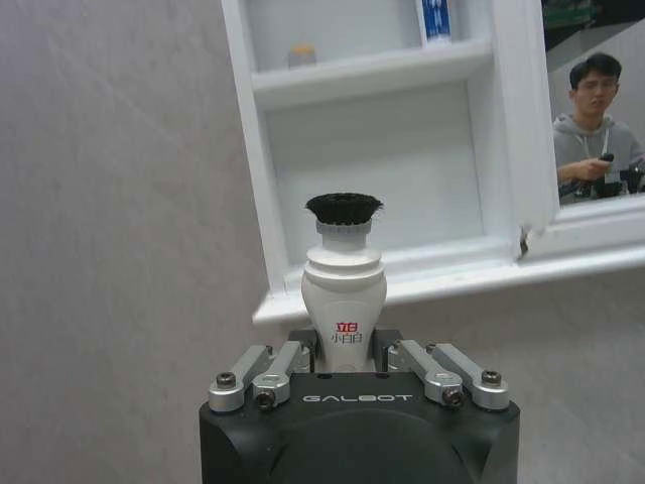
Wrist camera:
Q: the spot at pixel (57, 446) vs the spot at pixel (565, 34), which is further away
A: spot at pixel (57, 446)
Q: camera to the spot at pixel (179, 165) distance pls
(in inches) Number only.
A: 21.7
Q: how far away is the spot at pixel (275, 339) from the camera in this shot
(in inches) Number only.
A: 22.2
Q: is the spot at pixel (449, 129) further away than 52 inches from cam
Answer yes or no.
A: No.
